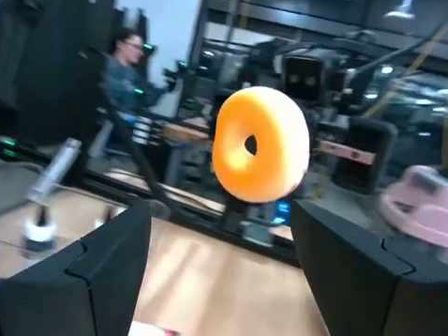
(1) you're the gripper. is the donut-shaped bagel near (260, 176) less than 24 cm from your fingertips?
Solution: yes
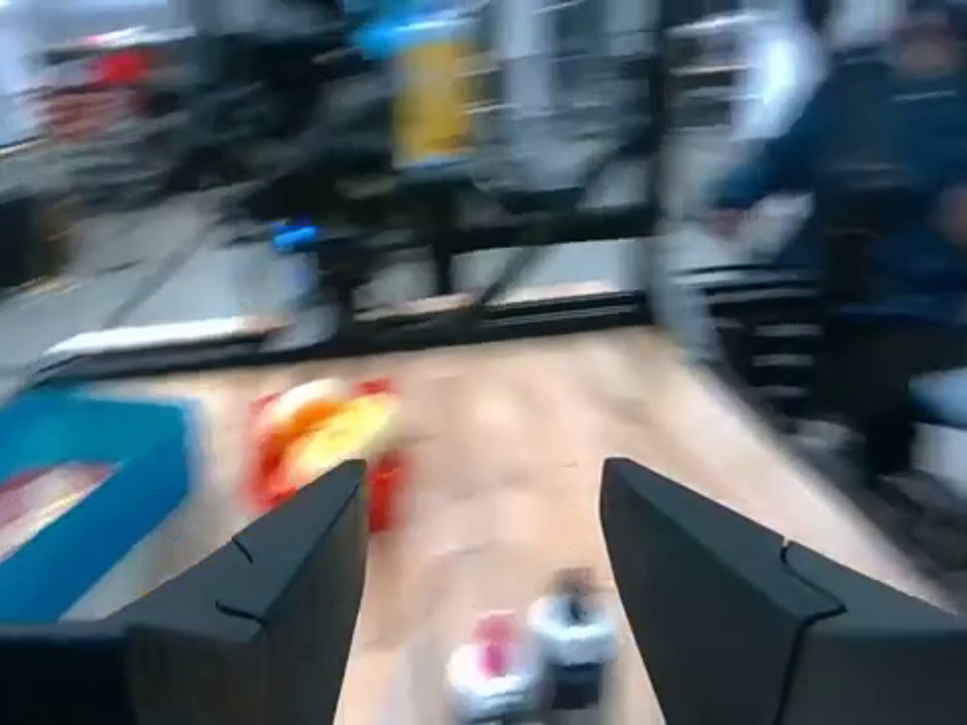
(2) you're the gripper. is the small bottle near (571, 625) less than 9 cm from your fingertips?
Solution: no
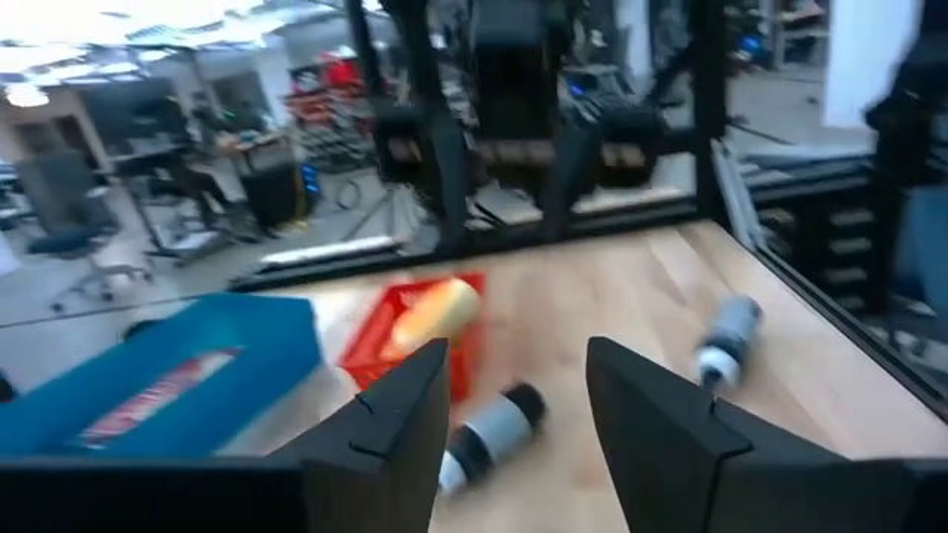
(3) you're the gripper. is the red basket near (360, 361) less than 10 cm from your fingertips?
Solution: no
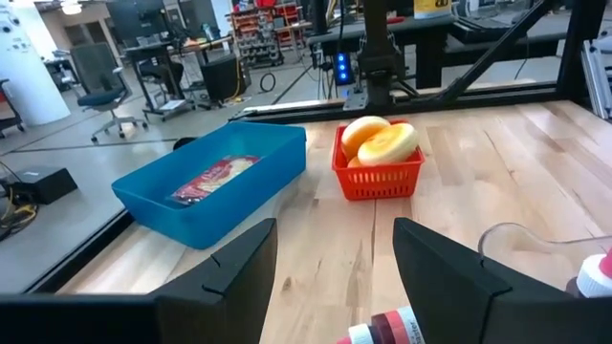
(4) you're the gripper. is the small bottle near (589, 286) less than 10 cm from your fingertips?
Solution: no
